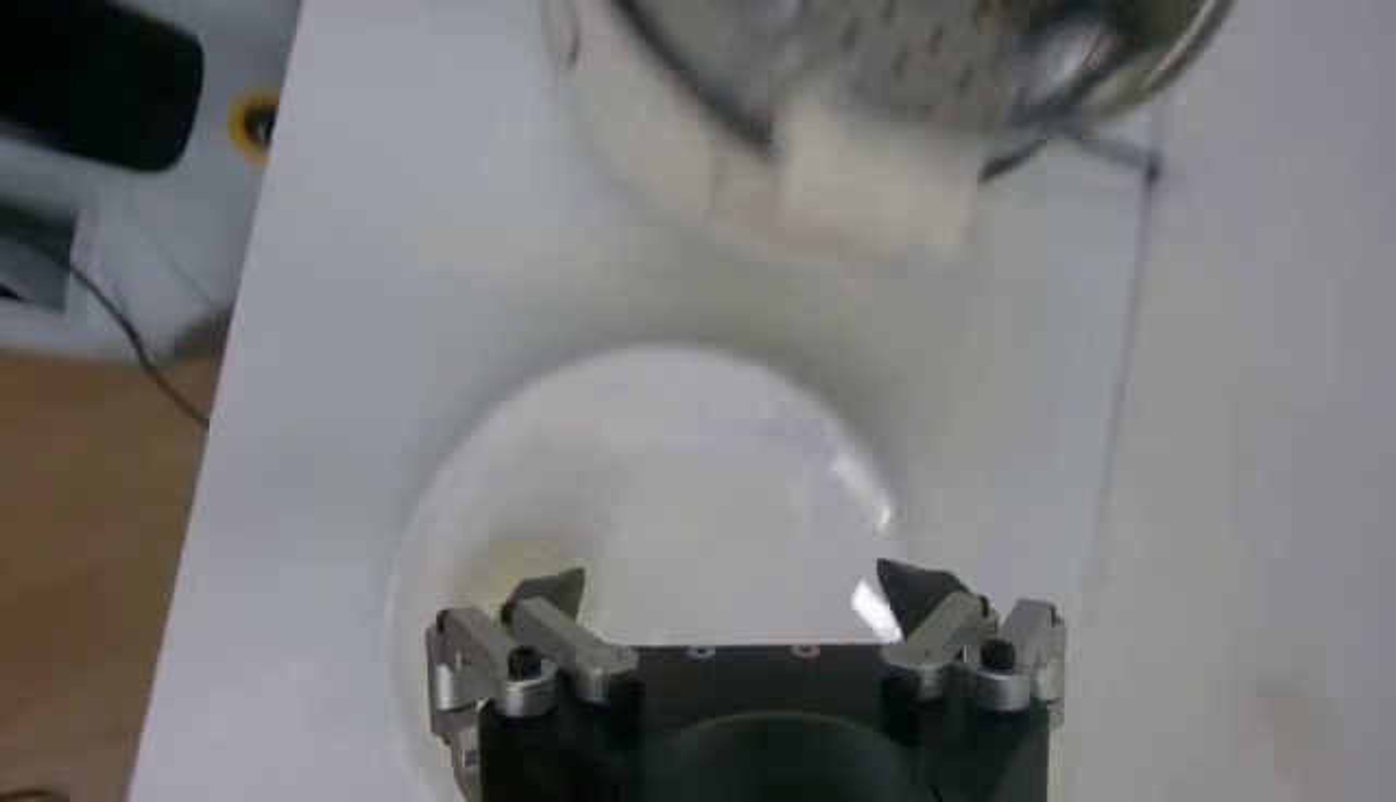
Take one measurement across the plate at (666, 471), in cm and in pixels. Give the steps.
Physical size ≈ 29.4 cm
Edge pixels: (389, 628), (867, 451)
Apparent size = sqrt((867 - 389)^2 + (628 - 451)^2) = 510 px
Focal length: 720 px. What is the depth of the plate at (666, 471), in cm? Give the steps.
Distance = focal length * physical size / apparent size = 720 * 29.4 / 510 = 41.5 cm
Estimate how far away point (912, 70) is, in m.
0.329
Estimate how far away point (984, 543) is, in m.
0.511
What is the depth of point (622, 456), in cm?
42.6
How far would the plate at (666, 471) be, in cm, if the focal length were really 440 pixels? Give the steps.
Distance = focal length * physical size / apparent size = 440 * 29.4 / 510 = 25.4 cm
